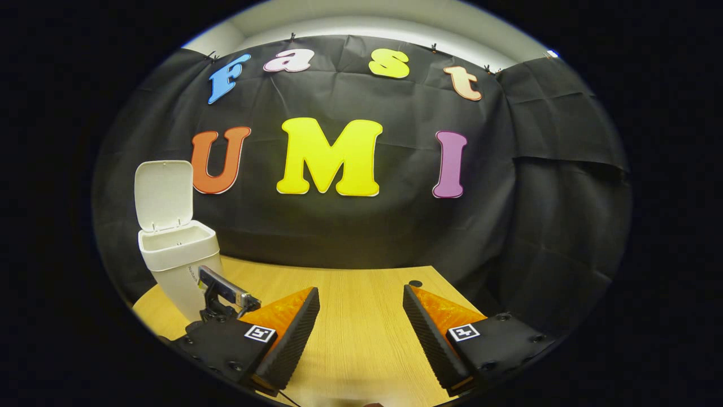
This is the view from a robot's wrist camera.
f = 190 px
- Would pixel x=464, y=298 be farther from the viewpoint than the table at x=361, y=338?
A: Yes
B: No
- A
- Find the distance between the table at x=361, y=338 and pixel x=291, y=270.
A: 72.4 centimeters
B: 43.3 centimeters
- B
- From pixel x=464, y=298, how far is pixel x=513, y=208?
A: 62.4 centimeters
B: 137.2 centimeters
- A
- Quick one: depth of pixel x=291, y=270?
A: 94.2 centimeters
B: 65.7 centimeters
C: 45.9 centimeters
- B
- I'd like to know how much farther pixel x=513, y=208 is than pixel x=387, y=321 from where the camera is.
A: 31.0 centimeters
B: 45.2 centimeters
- A
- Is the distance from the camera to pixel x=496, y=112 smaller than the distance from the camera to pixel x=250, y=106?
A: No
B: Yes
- A
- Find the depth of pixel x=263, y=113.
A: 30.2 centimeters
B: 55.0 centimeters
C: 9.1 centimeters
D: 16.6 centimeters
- B
